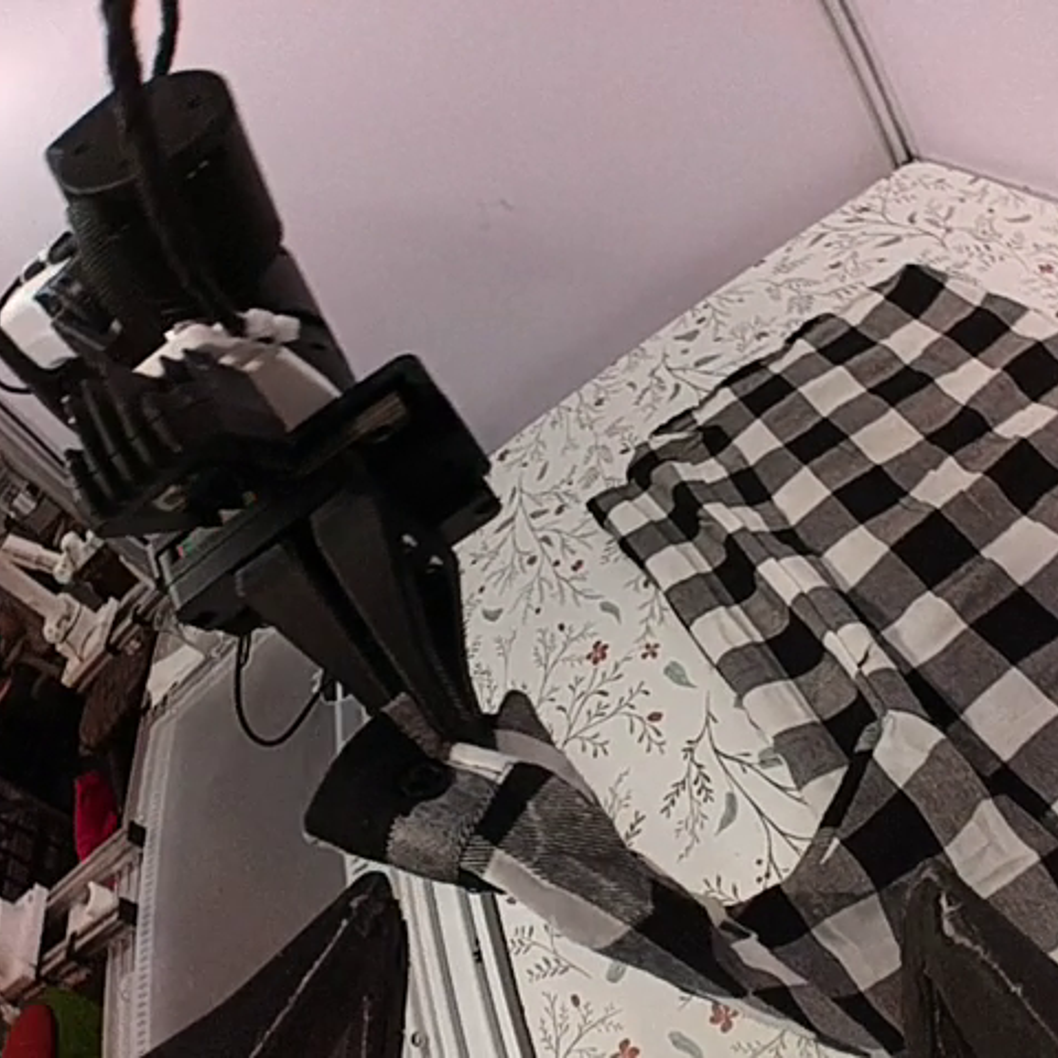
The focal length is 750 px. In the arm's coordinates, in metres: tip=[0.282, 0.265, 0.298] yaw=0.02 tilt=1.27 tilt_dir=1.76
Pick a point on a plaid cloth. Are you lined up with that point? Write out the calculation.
Plaid cloth: at (1017, 600)
Spot straight below the gripper: (956, 1025)
Offset right in the picture: about 0.086 m
Offset up in the picture: about 0.216 m
Picture right, in the arm's axes = (cos(yaw), sin(yaw)) = (cos(0.02), sin(0.02)) = (1.000, 0.020)
Picture up, in the arm's axes = (-sin(yaw), cos(yaw)) = (-0.020, 1.000)
Move = offset right * picture right + offset up * picture up = 0.086 * (1.000, 0.020) + 0.216 * (-0.020, 1.000) = (0.082, 0.218) m
Goal = tip + move = (0.282, 0.265) + (0.082, 0.218) = (0.364, 0.483) m
Length of the move = sqrt(0.082^2 + 0.218^2) = 0.233 m
Lined up (within 0.02 m)? 0.233 >= 0.02, so no
